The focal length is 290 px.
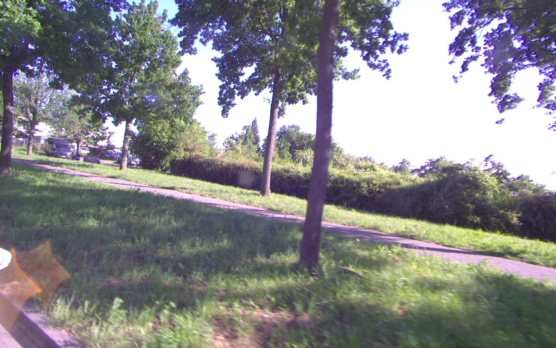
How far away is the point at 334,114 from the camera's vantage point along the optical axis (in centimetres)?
358

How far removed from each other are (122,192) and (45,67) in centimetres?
700

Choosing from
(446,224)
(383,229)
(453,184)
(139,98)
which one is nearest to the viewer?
(383,229)

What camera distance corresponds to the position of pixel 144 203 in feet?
25.4

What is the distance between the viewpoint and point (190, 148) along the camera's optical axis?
29.0 meters

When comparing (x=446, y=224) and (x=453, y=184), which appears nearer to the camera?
(x=446, y=224)

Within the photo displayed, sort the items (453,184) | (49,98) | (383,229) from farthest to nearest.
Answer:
(49,98), (453,184), (383,229)

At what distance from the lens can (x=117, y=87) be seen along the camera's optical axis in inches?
717

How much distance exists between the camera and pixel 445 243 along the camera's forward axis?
24.8 ft

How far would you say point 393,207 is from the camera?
46.8 feet

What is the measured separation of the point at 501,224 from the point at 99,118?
25.8 metres

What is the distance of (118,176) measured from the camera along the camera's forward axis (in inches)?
605

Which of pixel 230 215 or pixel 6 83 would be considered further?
pixel 6 83

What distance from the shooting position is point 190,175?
26.0 m

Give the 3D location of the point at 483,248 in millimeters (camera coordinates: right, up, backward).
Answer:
(5271, -1663, -7378)

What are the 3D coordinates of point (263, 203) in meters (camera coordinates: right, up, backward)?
(-0.60, -0.81, -10.97)

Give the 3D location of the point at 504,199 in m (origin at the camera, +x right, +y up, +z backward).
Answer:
(10.43, -0.79, -13.22)

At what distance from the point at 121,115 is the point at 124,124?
4.13 meters

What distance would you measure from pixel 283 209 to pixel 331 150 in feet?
21.0

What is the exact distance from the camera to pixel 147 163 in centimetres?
3298

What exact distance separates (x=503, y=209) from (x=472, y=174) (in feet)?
6.18

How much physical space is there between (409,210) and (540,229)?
4.96m
